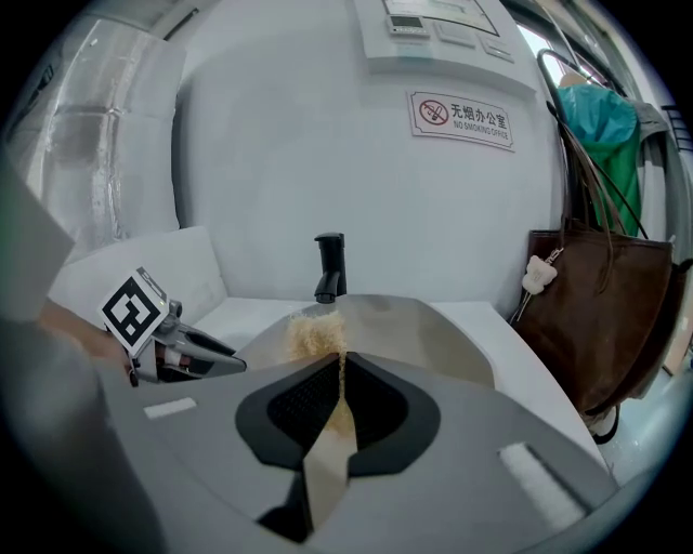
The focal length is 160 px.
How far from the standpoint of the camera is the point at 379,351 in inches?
9.37

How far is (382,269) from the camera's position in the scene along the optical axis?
35.9cm

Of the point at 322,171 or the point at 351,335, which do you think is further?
the point at 322,171

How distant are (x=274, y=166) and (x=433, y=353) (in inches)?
17.88

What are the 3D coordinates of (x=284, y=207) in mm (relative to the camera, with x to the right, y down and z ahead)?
(-140, -155, 346)

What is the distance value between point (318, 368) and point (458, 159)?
421 millimetres

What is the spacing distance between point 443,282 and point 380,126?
368 mm

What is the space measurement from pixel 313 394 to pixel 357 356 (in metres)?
0.04

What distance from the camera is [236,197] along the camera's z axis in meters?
0.35

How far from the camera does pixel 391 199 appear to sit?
12.21 inches

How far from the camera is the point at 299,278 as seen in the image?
40.2cm

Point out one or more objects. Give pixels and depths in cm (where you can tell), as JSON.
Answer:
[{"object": "brown bag", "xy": [595, 314]}, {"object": "pan", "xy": [432, 324], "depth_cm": 17.7}, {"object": "sponge", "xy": [314, 333], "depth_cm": 12.5}]

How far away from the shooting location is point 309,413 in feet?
0.23

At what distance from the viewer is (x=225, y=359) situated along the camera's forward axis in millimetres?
167

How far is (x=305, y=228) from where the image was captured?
1.170 feet

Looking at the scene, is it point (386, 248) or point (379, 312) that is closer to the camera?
point (379, 312)

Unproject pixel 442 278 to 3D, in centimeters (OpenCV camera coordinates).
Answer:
(22.1, 0.9, 34.1)

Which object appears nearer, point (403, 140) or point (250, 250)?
point (403, 140)
